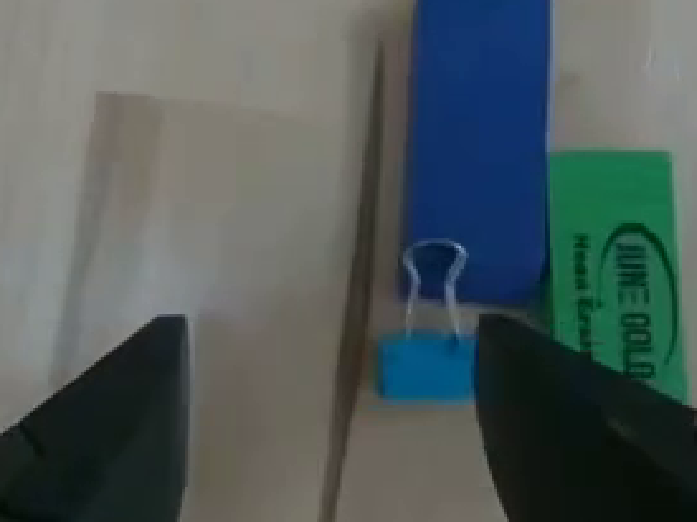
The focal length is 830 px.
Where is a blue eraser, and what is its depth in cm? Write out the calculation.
Pixel: (482, 31)
Edges: (410, 139), (547, 141)
Apparent size = sqrt((547 - 410)**2 + (141 - 139)**2) = 137 px
Physical size ~ 2.1 cm
Depth = focal length * physical size / apparent size = 830 * 2.1 / 137 = 12.7 cm
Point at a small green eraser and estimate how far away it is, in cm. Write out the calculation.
Pixel: (612, 312)
Edges: (548, 282), (677, 273)
Apparent size = sqrt((677 - 548)**2 + (282 - 273)**2) = 129 px
Physical size ~ 1.9 cm
Depth = focal length * physical size / apparent size = 830 * 1.9 / 129 = 12.2 cm
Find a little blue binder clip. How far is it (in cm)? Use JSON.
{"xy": [424, 361], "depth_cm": 12.1}
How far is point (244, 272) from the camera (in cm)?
12.8
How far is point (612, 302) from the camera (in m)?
0.12
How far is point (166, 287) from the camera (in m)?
0.13
